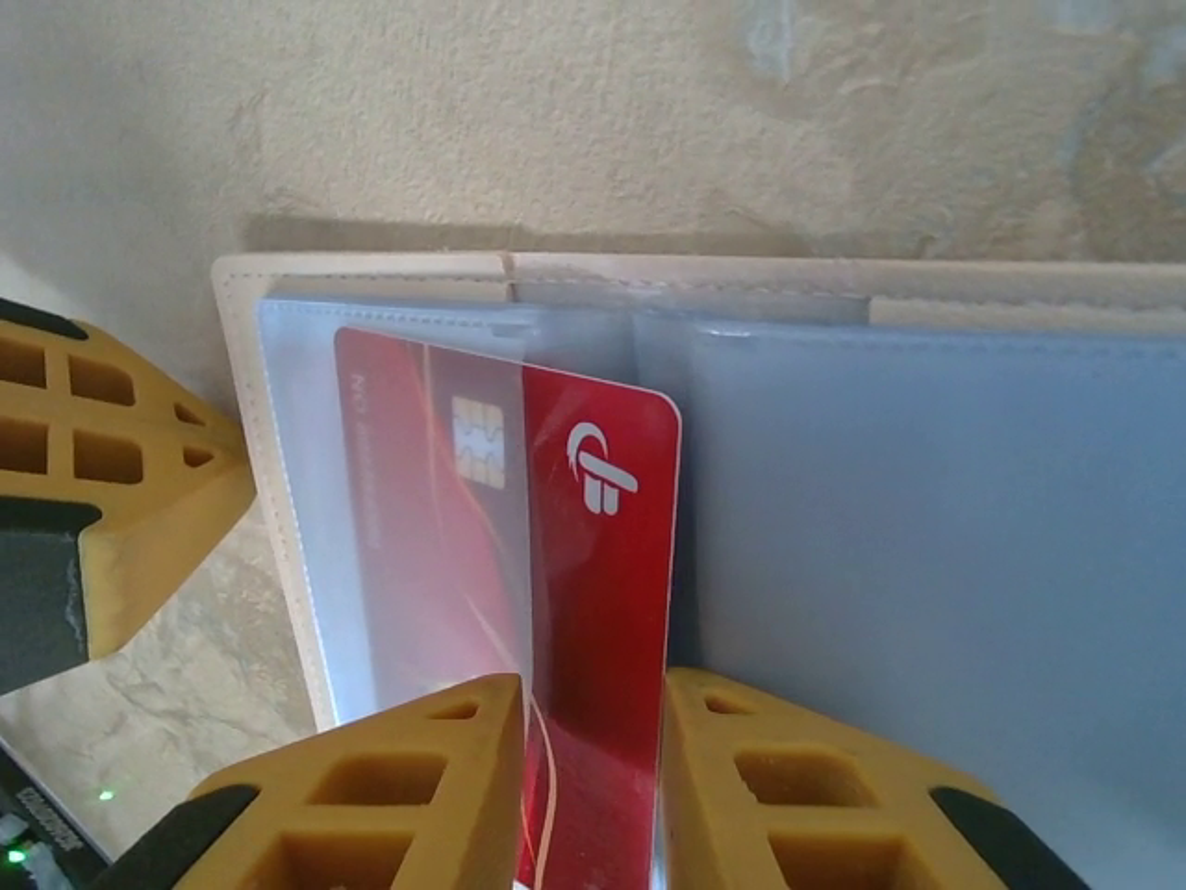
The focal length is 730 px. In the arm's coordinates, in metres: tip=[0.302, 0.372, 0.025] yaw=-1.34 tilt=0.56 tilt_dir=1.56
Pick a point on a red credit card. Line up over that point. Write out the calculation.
Red credit card: pixel (512, 486)
Going straight down, the gripper lands at: (593, 703)
Error right in the picture ≈ -0.011 m
Error up in the picture ≈ 0.027 m
Picture right, in the arm's axes = (cos(yaw), sin(yaw)) = (cos(-1.34), sin(-1.34)) = (0.229, -0.973)
Picture up, in the arm's axes = (-sin(yaw), cos(yaw)) = (0.973, 0.229)
Move = error right × picture right + error up × picture up = -0.011 × (0.229, -0.973) + 0.027 × (0.973, 0.229) = (0.024, 0.017) m
Goal = tip + move = (0.302, 0.372) + (0.024, 0.017) = (0.326, 0.389) m
Distance to move = √(0.024² + 0.017²) = 0.029 m
Lined up before the move (within 0.02 m)? 0.029 ≥ 0.02, so no
